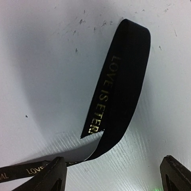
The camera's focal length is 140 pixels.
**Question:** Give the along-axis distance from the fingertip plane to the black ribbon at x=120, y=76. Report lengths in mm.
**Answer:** approx. 77 millimetres

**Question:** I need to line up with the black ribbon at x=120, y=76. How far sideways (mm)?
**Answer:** right: 5 millimetres

